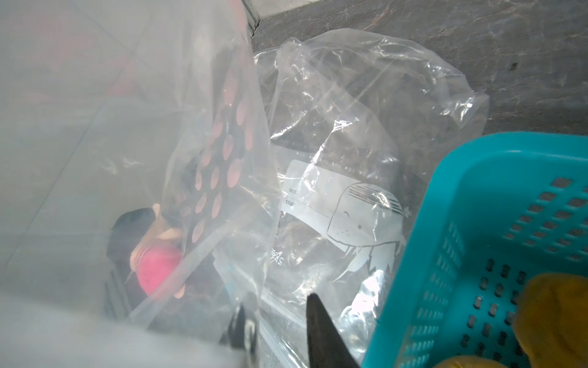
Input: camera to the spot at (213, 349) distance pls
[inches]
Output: 11.3 inches
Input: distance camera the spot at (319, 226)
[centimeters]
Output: 24.9 centimeters
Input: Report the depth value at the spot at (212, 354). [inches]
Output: 11.1 inches
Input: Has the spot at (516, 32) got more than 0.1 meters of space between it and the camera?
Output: yes
